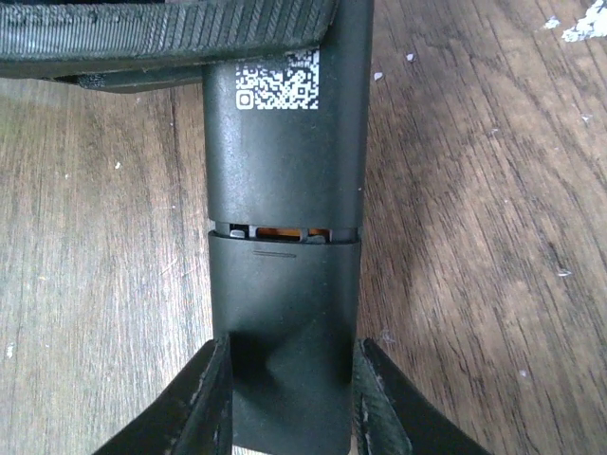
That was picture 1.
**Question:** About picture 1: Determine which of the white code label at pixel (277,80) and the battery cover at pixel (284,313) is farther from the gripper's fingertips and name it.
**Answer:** The white code label

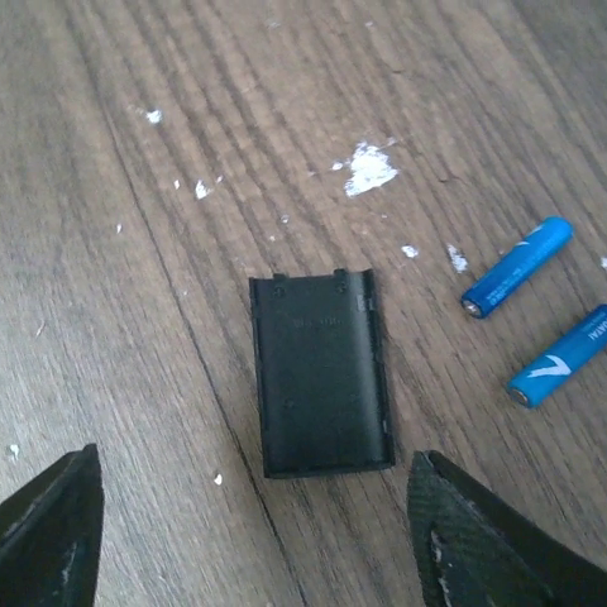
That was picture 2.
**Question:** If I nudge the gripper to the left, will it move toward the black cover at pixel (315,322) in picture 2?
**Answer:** No

